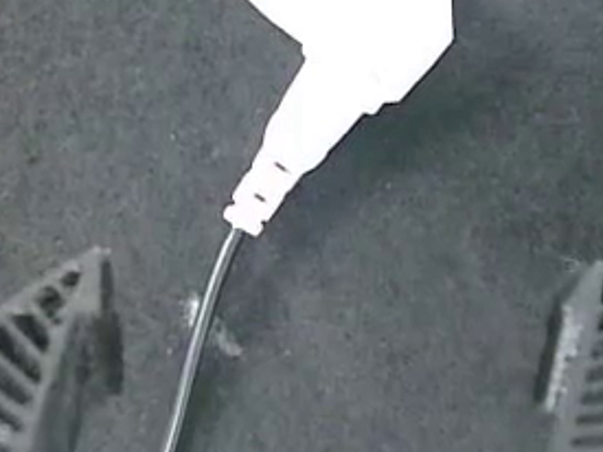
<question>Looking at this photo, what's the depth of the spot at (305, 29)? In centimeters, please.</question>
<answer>19.8 cm</answer>
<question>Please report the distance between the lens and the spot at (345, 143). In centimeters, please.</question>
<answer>20.7 cm</answer>
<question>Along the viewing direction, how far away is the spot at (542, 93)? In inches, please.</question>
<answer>8.1 in</answer>
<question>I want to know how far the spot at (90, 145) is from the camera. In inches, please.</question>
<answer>8.4 in</answer>
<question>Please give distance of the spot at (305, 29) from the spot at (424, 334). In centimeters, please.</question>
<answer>6.4 cm</answer>
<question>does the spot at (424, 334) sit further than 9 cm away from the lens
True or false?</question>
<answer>True</answer>
